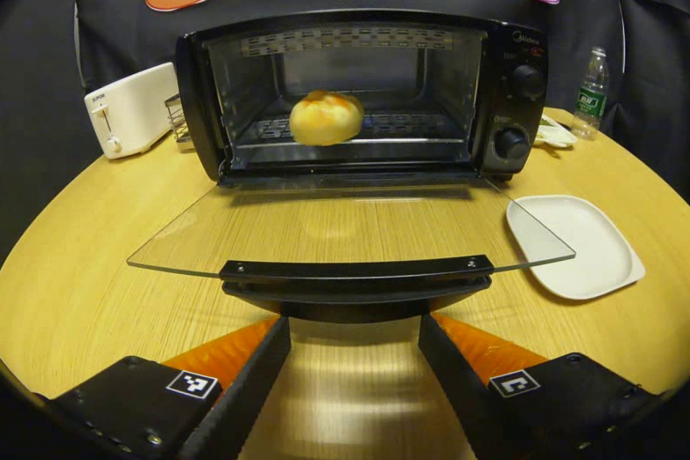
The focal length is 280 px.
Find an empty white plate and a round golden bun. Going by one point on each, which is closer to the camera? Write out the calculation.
Empty white plate: at (578, 246), depth ≈ 19.0 cm
Round golden bun: at (326, 117), depth ≈ 22.1 cm
Compare the depths: 19.0 < 22.1
Answer: empty white plate
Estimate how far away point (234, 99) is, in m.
0.245
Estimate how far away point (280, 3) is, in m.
0.431
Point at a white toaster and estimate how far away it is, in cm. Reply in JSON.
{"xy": [129, 109], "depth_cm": 30.8}
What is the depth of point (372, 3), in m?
0.452
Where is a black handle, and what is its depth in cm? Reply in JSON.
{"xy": [355, 278], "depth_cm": 10.9}
